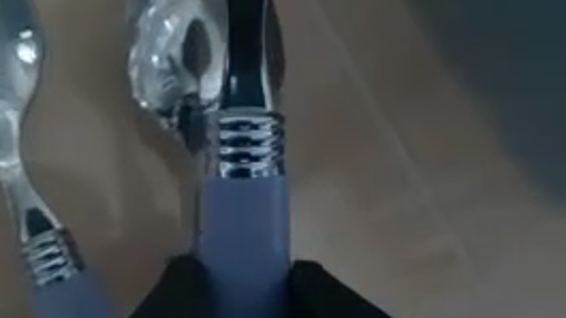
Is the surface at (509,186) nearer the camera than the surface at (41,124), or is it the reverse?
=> The surface at (41,124).
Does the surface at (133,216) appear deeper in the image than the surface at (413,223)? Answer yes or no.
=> No.
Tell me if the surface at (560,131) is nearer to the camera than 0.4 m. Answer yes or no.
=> Yes.
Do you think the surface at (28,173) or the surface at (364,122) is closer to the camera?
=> The surface at (28,173).
